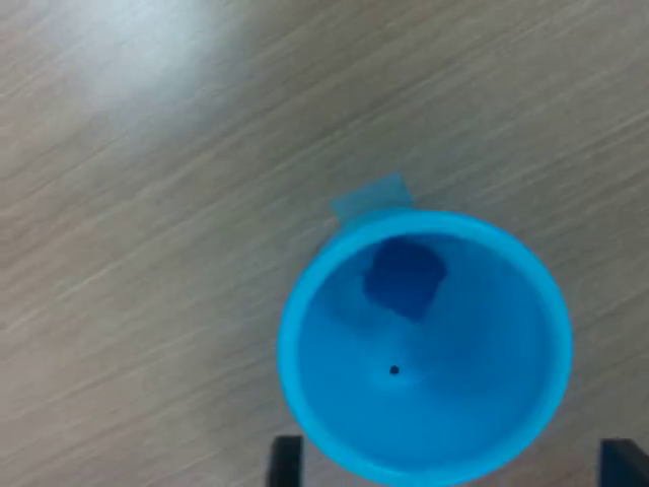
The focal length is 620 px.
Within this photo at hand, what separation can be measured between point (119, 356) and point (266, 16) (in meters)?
0.166

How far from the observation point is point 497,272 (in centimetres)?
24.4

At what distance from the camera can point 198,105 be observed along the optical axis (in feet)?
0.873

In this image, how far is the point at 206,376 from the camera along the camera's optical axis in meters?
0.292

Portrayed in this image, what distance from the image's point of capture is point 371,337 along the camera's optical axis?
281 mm

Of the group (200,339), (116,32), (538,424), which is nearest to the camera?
(538,424)

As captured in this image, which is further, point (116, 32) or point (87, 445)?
point (87, 445)

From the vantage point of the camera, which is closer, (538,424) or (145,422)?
(538,424)

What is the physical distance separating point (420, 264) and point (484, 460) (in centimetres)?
8.7

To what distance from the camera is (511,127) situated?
26.8 cm

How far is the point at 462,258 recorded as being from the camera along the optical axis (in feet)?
0.881

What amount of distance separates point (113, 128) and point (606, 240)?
0.222 m

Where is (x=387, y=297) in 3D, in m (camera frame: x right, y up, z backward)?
(0.029, -0.023, -0.276)

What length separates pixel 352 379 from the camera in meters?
0.273

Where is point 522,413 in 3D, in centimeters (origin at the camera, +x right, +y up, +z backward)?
(7.1, -6.0, -22.1)

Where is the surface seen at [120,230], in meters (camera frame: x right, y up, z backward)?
(-0.090, 0.007, -0.277)

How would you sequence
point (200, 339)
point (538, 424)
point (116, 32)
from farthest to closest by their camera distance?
point (200, 339)
point (116, 32)
point (538, 424)

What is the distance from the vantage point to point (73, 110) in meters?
0.266

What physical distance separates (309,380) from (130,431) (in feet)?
0.390

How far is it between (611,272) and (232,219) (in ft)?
0.565

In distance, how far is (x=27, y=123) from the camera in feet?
0.878

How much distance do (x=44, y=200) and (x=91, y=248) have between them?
1.13 inches
